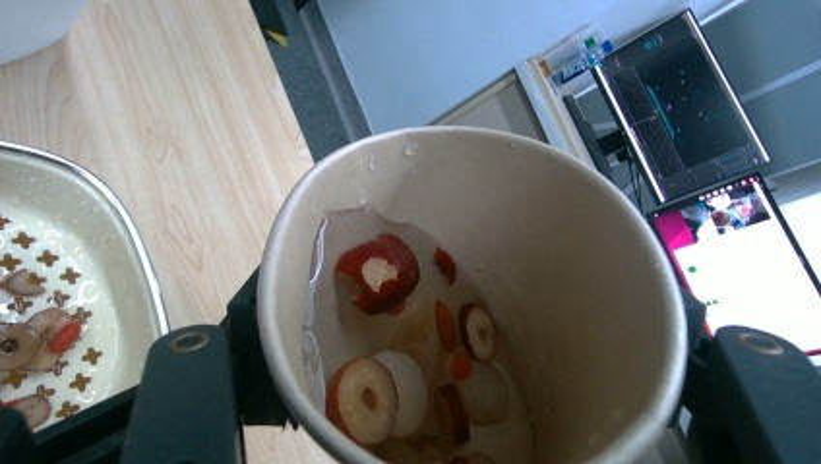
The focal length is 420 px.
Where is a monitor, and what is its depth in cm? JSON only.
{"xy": [692, 138], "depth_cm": 148.0}
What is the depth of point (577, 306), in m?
0.096
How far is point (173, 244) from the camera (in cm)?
33.6
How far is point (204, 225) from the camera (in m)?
0.364
